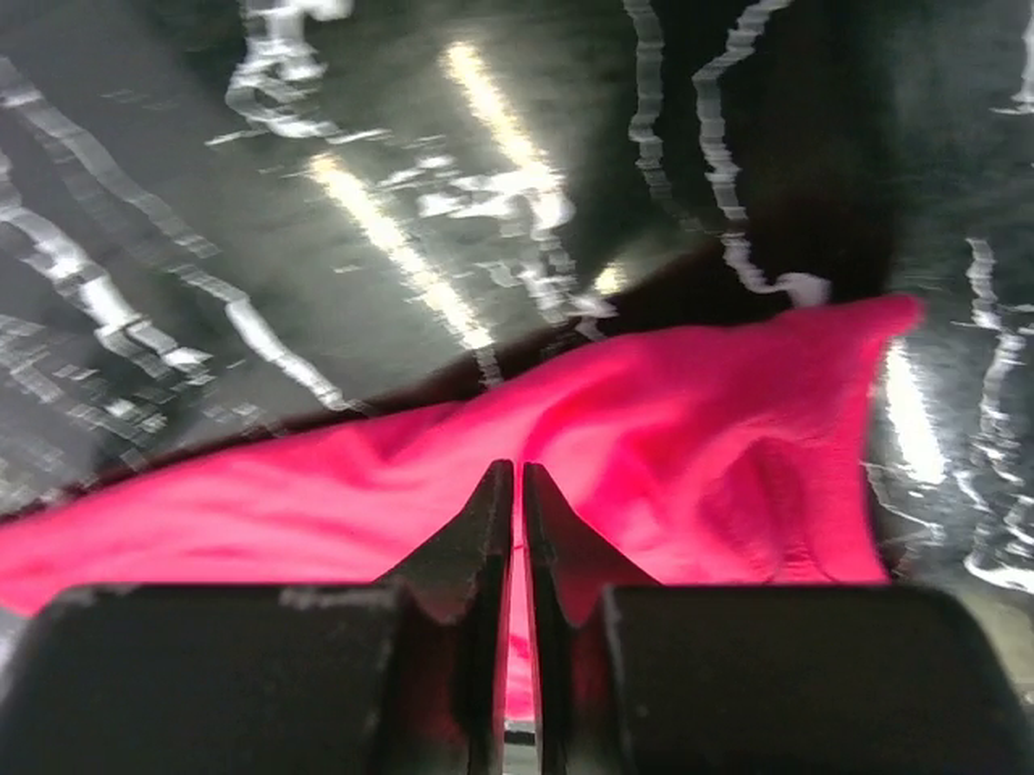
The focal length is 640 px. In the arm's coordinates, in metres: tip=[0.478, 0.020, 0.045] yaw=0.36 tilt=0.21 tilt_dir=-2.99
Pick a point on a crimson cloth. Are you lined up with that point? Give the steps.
Crimson cloth: at (701, 444)
Spot straight below the gripper: (534, 405)
Offset right in the image ≈ 0.043 m
Offset up in the image ≈ 0.005 m, ignoring height (the point only appears below the landing spot because of the viewpoint)
Image right, in the arm's axes = (cos(yaw), sin(yaw)) = (cos(0.36), sin(0.36)) = (0.936, 0.352)
Image up, in the arm's axes = (-sin(yaw), cos(yaw)) = (-0.352, 0.936)
Move = offset right · image right + offset up · image up = 0.043 · (0.936, 0.352) + 0.005 · (-0.352, 0.936) = (0.038, 0.020) m
Target = tip + move = (0.478, 0.020) + (0.038, 0.020) = (0.516, 0.040) m
Length of the move = √(0.038² + 0.020²) = 0.043 m
Lined up (within 0.02 m)? 0.043 ≥ 0.02, so no
